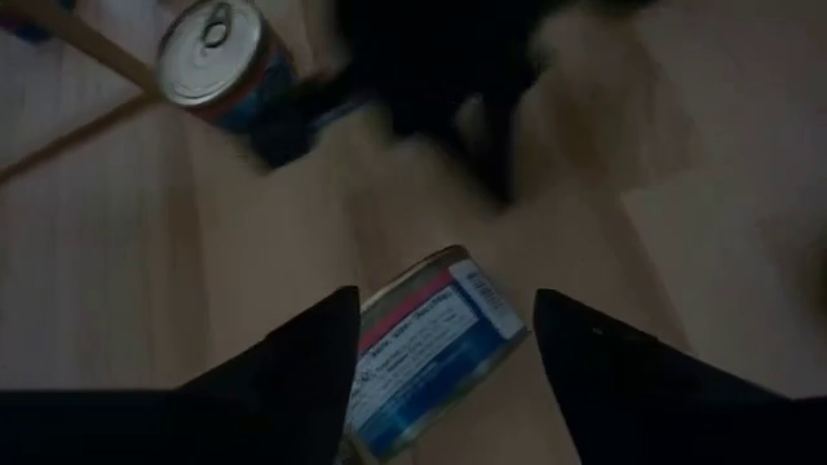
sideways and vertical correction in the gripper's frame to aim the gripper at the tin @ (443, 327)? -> 0.1 cm to the left, then 2.2 cm down
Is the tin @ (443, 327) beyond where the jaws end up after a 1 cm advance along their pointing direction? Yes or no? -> yes
